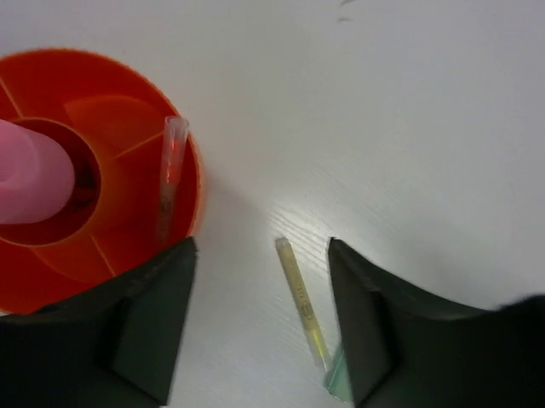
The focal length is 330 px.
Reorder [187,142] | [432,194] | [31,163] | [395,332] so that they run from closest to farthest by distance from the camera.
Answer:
[395,332] < [31,163] < [187,142] < [432,194]

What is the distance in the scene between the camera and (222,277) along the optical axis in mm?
282

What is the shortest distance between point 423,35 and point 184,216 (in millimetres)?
272

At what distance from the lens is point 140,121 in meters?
0.247

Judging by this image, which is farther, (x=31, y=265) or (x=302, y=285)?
(x=302, y=285)

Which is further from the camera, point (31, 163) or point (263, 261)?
point (263, 261)

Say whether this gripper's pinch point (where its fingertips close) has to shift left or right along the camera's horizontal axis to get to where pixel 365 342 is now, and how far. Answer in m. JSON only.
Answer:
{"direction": "right", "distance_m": 0.031}

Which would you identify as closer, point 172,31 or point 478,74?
point 172,31

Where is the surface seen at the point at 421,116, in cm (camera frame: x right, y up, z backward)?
(13.3, 8.1, -30.4)

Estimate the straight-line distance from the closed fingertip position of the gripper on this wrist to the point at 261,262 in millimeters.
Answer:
140

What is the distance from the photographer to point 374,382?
0.275 ft

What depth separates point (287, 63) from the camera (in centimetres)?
29.0

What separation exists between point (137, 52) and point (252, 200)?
0.156 m

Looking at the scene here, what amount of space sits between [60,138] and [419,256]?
28.7 centimetres

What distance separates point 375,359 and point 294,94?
0.248 metres

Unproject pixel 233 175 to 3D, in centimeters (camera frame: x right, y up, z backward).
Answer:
(-3.6, 2.5, -28.3)

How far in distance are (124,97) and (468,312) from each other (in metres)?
0.252

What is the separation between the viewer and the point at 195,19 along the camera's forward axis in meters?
0.281

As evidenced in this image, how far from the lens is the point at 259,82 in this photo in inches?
11.30

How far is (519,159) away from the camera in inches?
12.45

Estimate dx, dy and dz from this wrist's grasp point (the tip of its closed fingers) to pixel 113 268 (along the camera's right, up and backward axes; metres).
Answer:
(-0.083, -0.017, -0.034)

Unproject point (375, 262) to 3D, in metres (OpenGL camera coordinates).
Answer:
(0.090, -0.052, -0.298)

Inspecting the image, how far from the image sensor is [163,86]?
0.910ft

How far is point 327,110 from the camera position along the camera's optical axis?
29.4cm

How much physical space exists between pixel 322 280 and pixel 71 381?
0.804 feet

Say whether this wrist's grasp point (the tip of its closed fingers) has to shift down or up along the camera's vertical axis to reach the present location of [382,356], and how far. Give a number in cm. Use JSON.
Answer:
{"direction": "down", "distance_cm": 1.7}

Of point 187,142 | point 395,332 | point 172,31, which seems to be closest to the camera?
point 395,332
